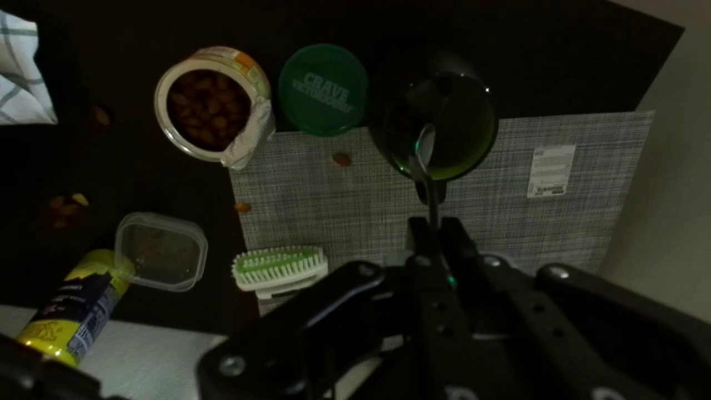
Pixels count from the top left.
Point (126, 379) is 6.0 cm above the tabletop.
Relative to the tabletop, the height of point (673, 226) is 3.2 cm.
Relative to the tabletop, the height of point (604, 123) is 0.0 cm.
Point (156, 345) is 2.0 cm above the tabletop.
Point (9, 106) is 4.6 cm above the tabletop.
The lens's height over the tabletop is 39.0 cm.
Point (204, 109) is 3.9 cm above the tabletop.
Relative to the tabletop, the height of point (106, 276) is 4.5 cm.
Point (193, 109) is 3.8 cm above the tabletop.
